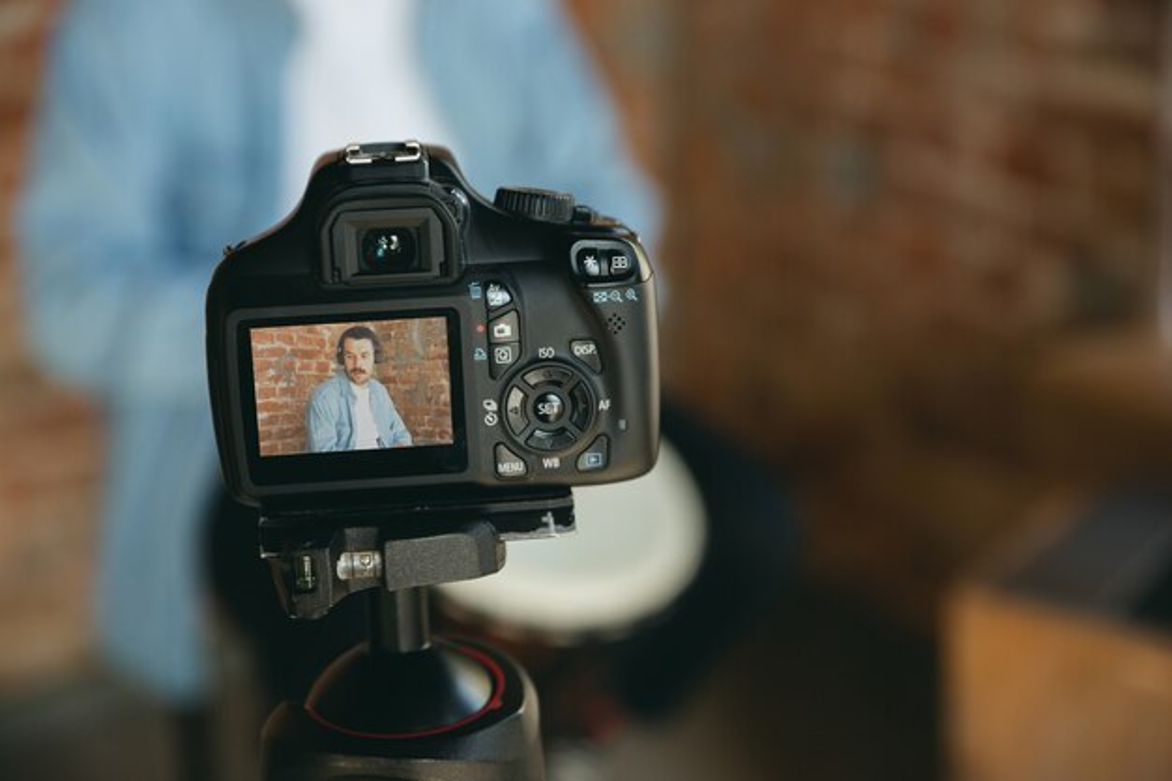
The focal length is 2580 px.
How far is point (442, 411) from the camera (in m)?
0.75
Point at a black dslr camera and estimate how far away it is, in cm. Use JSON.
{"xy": [429, 341], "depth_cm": 74.3}
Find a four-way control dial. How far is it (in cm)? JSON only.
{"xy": [549, 407], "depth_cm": 76.6}
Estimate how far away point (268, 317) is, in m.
0.73
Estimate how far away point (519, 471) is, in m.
0.76
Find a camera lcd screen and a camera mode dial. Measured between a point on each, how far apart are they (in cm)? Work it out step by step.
Camera lcd screen: at (352, 386), depth ≈ 73.5 cm
Camera mode dial: at (536, 203), depth ≈ 76.4 cm
Difference across the image ≈ 7.5 cm
Depth difference = 76.4 - 73.5 = 2.9 cm
Total distance = √(difference across the image² + depth difference²) = √(7.5² + 2.9²) = 8.0 cm
